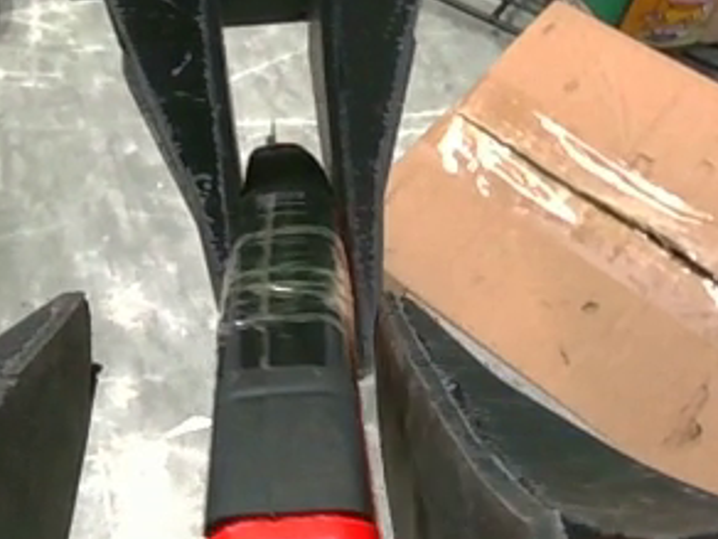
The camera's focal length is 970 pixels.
The actual distance between pixel (559, 30) and pixel (684, 358) is close to 162 mm.
The camera sees pixel (692, 318) at a depth of 386 mm.
When pixel (684, 358) and pixel (293, 190) are compared by camera distance, the farther is pixel (684, 358).
Along the camera's viewing axis, pixel (559, 30) is 450 mm out.
Comparing how far pixel (362, 200) and pixel (286, 230) are from the camera, the nearer is pixel (286, 230).
Pixel (124, 210) sits 555 mm from the camera.
Measured point to point, pixel (293, 190) and pixel (124, 210) are 415 mm apart.
